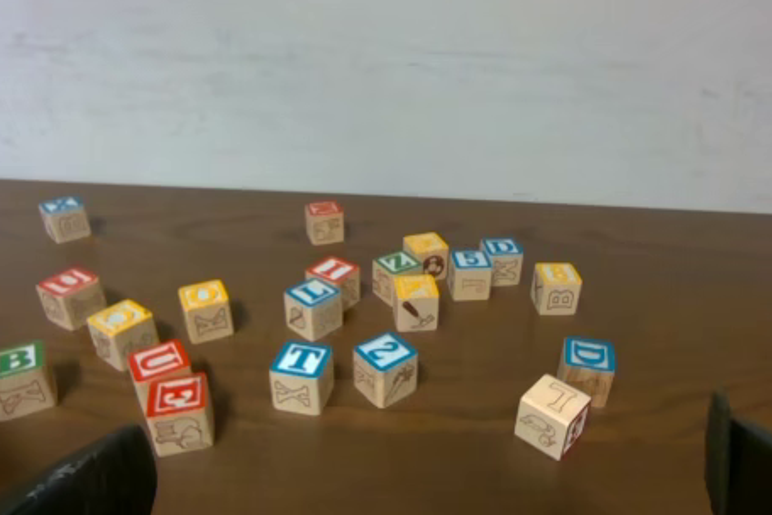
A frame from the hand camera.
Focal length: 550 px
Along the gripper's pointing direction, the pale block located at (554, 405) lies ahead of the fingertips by 177 mm.
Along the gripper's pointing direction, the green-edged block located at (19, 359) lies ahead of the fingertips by 192 mm.
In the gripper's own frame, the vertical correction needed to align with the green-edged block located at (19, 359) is 104 mm down.
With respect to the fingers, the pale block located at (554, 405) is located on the right.
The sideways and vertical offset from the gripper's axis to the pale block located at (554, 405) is 70 mm right and 122 mm down.
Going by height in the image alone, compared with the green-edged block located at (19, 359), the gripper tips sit lower.
